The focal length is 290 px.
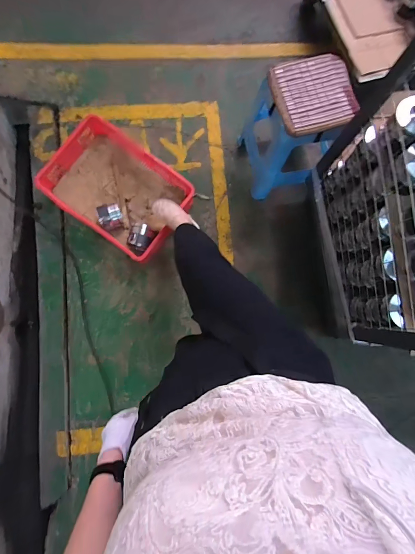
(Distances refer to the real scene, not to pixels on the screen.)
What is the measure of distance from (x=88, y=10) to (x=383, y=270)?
2067mm

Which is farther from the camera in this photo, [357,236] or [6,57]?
[6,57]

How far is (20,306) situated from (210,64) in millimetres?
1617

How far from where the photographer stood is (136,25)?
5.727 feet

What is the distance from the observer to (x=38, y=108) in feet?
4.629

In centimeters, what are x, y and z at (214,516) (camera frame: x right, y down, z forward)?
(0.5, 15.6, 19.1)

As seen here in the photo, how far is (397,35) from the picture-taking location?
1.382m

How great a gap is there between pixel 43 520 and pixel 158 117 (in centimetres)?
214.3

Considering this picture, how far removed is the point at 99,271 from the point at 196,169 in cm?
70.8

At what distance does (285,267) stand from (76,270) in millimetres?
1027

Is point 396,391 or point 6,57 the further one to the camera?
point 6,57

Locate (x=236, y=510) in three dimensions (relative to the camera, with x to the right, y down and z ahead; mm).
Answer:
(19, 154, 193)

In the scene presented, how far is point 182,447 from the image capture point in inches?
11.56

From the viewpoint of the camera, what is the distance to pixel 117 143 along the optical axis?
1406 millimetres

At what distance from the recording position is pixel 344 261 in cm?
108.6

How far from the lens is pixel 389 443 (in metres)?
0.219

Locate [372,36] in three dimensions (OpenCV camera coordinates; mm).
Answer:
(788, -1142, 1390)

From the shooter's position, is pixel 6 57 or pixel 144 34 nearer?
pixel 6 57

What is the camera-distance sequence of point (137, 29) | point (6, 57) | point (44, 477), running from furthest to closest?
point (137, 29), point (6, 57), point (44, 477)

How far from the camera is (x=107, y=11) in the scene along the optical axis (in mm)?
1674

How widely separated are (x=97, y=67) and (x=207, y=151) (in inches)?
26.93

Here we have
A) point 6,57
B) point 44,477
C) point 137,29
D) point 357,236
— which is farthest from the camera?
point 137,29

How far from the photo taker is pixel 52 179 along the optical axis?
137.0 cm
